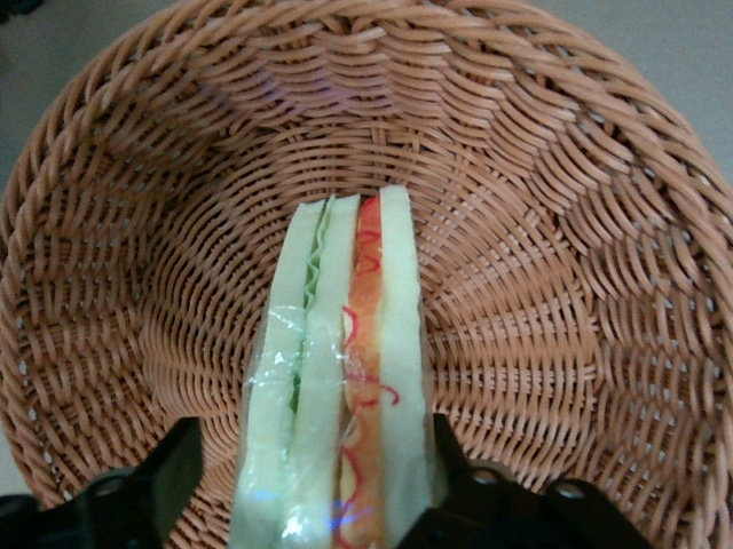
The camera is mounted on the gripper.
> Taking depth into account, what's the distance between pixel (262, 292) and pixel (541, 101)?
13.5 cm
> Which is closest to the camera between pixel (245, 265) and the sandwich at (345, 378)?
the sandwich at (345, 378)
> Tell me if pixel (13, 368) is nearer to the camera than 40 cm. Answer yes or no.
yes
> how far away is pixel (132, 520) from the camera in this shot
8.8 cm
